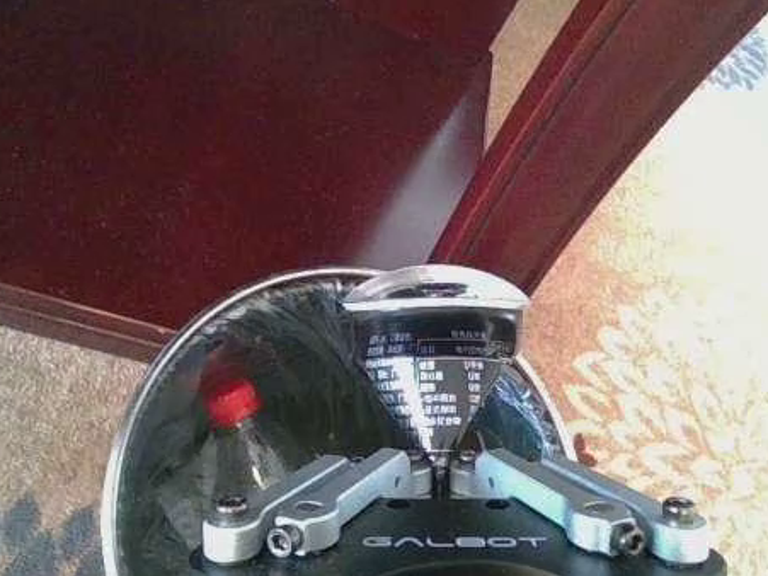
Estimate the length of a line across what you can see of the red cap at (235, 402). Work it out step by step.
Actual size ≈ 2.7 cm
Endpoints: (207, 410), (257, 397)
Size in pixels = √((257 - 207)² + (410 - 397)²) = 52 px
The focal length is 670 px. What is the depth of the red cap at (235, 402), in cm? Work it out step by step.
Distance from the camera = focal length · actual size / size in pixels = 670 · 2.7 / 52 = 34.8 cm
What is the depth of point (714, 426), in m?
0.777
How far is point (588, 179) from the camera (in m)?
0.395
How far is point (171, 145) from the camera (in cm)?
59.9
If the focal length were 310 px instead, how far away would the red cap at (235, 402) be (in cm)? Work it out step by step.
Distance from the camera = focal length · actual size / size in pixels = 310 · 2.7 / 52 = 16.1 cm
